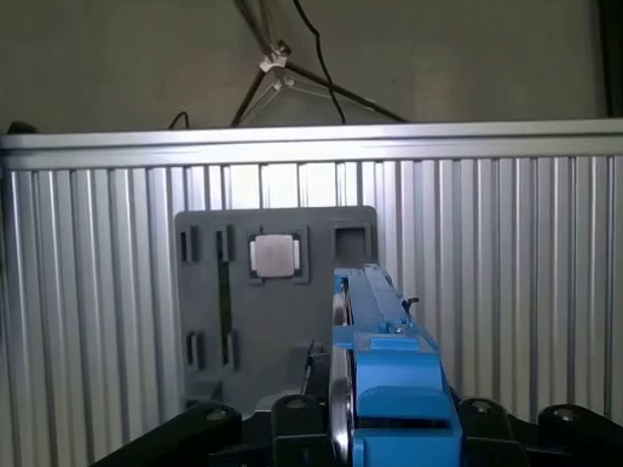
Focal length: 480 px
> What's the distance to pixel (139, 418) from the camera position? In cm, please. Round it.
52 centimeters
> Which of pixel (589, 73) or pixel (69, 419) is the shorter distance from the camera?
Pixel (69, 419)
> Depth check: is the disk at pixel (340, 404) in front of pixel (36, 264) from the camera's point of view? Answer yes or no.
Yes
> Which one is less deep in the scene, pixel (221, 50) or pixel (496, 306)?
Pixel (496, 306)
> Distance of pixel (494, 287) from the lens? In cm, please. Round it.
49 centimeters
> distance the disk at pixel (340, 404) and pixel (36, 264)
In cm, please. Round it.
50 centimeters
